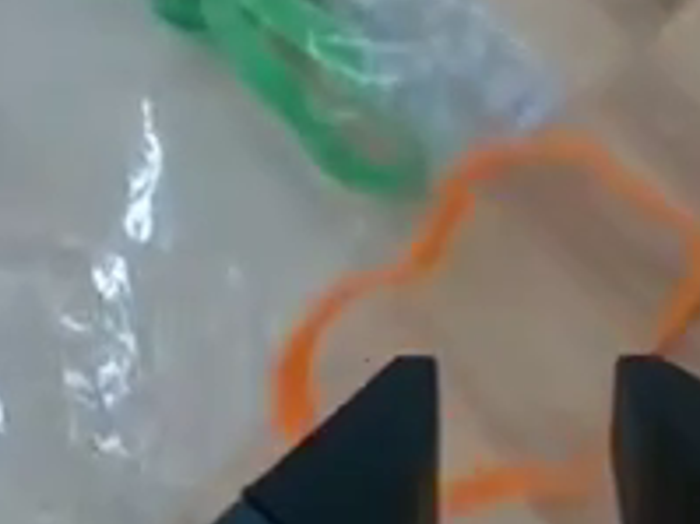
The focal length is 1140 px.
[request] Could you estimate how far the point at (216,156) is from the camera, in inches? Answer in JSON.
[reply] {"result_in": 7.5}
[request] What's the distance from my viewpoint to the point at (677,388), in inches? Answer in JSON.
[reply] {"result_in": 3.7}
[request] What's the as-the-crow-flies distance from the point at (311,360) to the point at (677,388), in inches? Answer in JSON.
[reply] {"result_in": 3.7}
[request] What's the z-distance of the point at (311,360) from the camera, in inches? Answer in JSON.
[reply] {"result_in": 7.1}
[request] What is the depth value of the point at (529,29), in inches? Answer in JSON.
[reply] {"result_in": 6.6}
